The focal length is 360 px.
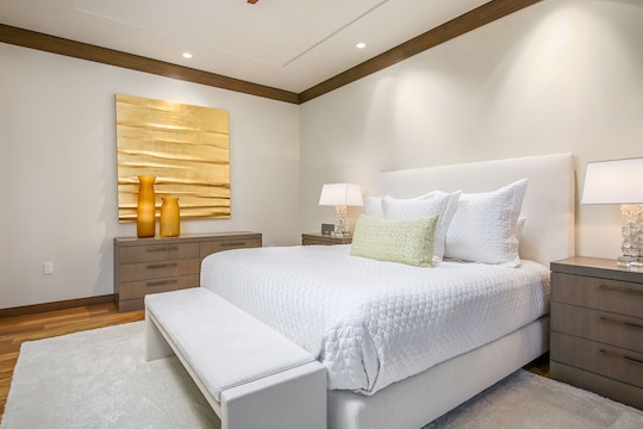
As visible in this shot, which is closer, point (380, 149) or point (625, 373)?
point (625, 373)

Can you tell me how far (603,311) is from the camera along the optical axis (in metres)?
1.82

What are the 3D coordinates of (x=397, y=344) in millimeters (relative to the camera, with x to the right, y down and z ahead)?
(288, 494, 1368)

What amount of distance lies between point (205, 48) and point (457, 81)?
97.8 inches

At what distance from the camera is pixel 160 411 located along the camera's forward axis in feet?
5.68

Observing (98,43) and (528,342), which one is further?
(98,43)

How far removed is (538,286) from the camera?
214 centimetres

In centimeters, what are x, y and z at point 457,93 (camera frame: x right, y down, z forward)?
(119, -105, 305)

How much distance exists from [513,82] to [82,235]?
4112 millimetres

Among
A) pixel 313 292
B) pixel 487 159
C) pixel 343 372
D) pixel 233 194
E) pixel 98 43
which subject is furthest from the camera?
pixel 233 194

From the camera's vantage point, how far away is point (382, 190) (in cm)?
364

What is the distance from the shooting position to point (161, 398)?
6.05 ft

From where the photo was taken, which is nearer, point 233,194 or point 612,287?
point 612,287

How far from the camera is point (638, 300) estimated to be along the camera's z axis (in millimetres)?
1708

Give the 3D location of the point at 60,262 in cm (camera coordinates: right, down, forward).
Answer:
(-251, 46, 345)

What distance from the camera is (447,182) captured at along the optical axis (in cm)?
301

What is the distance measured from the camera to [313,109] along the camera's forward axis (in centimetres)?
480

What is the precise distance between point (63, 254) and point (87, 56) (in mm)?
1962

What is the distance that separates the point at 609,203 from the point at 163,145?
3936 mm

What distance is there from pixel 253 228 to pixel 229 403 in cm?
364

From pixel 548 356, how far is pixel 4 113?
4.75m

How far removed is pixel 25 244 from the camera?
329 centimetres

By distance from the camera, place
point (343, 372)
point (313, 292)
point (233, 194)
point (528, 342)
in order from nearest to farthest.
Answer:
point (343, 372)
point (313, 292)
point (528, 342)
point (233, 194)
